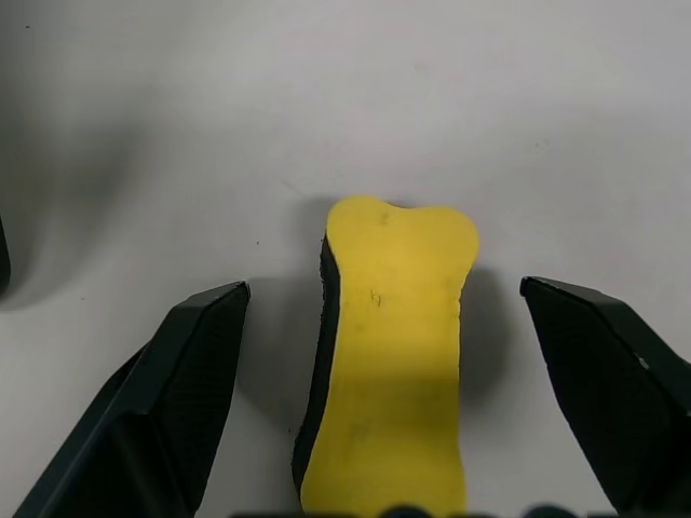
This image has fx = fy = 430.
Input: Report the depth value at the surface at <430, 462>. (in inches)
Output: It's 3.3 inches away.
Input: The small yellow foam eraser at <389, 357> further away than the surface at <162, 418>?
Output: yes
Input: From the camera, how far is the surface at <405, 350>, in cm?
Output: Maybe 9.2 centimetres.
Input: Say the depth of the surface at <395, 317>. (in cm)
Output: Looks like 9.5 centimetres.
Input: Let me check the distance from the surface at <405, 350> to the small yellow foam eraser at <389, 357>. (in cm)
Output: Approximately 0.5 centimetres.
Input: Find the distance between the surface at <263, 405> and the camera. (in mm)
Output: About 103 millimetres from the camera.
